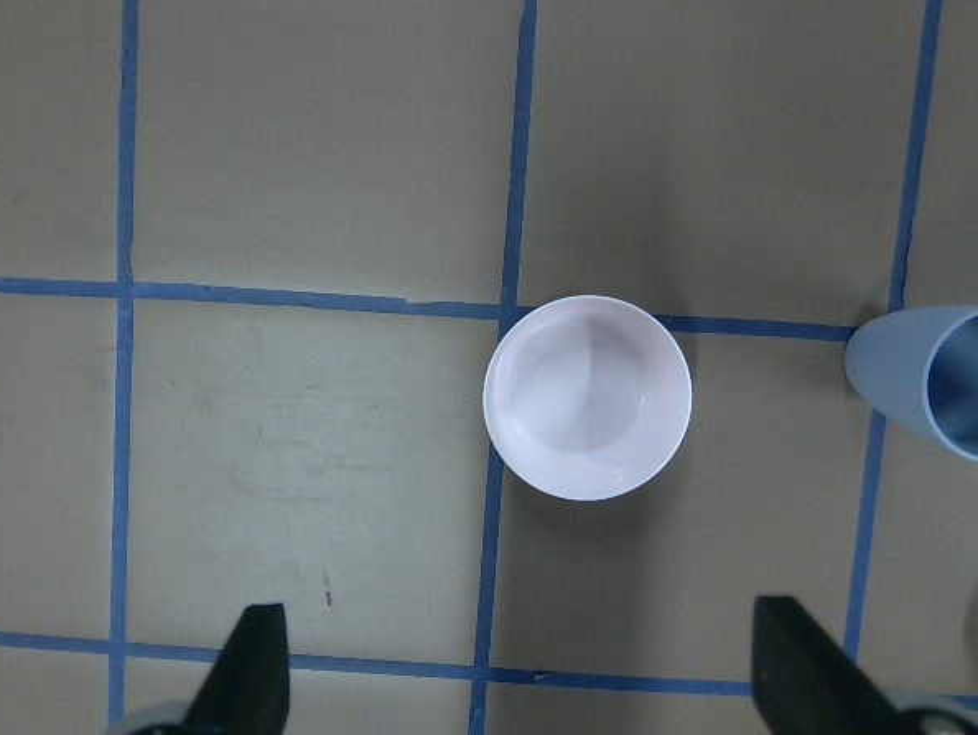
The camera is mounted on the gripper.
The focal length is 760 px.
The lateral shift required before the jaws line up with the pale pink bowl @ (586,397) is 0.070 meters right.
The fingertips would draw even with the pale pink bowl @ (586,397) after a forward move of 0.319 meters.
